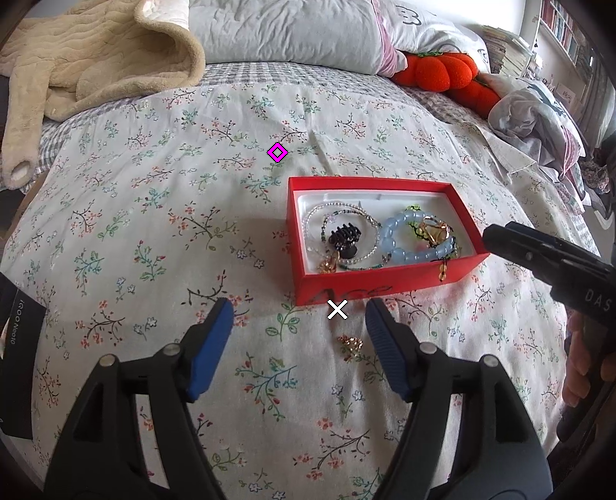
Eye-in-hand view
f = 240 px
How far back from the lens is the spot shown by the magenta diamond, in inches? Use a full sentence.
In this image, the depth of the spot shown by the magenta diamond is roughly 12.5 inches.

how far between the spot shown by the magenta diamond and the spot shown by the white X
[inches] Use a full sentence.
A straight line from the spot shown by the magenta diamond to the spot shown by the white X would be 9.1 inches long.

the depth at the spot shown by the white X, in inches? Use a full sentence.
The distance from the camera to the spot shown by the white X is 7.5 inches.

